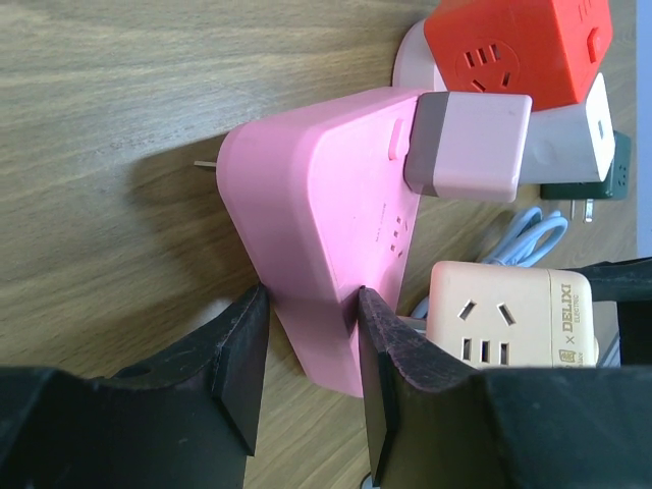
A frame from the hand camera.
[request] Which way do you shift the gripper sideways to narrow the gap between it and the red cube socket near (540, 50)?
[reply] right
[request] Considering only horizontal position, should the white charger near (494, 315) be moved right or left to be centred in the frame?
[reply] left
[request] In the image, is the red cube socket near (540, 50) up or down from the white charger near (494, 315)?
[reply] up
